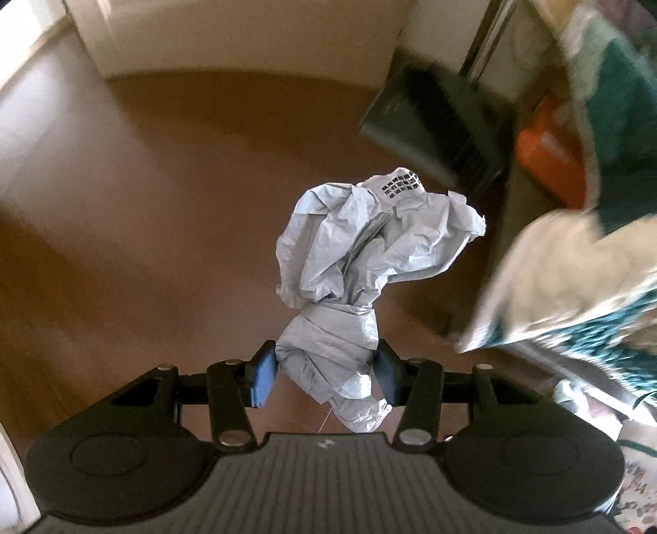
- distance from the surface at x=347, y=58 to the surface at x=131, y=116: 0.457 meters
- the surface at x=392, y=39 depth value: 0.444 meters
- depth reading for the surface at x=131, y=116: 0.475 meters
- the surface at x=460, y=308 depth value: 0.406 meters
